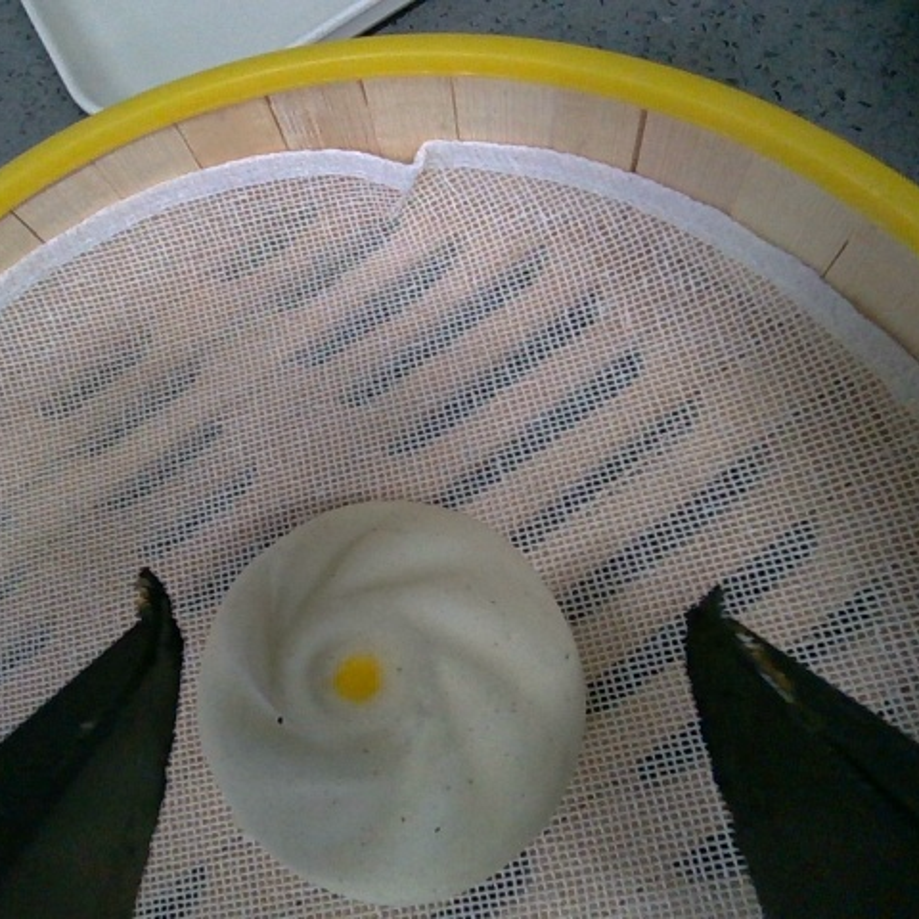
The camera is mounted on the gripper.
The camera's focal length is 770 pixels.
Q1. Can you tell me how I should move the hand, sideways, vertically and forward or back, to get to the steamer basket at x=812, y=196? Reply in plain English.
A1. Relative to the jaws and in their own frame, the steamer basket at x=812, y=196 is 56 mm right, 49 mm up and 35 mm forward.

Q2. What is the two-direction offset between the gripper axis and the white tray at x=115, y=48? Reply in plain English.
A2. In the plane normal to the approach direction, the tool must move to align with the white tray at x=115, y=48 by 80 mm left and 65 mm up.

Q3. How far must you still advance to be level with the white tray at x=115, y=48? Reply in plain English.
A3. The remaining forward travel before the fingers are even with the white tray at x=115, y=48 is 181 mm.

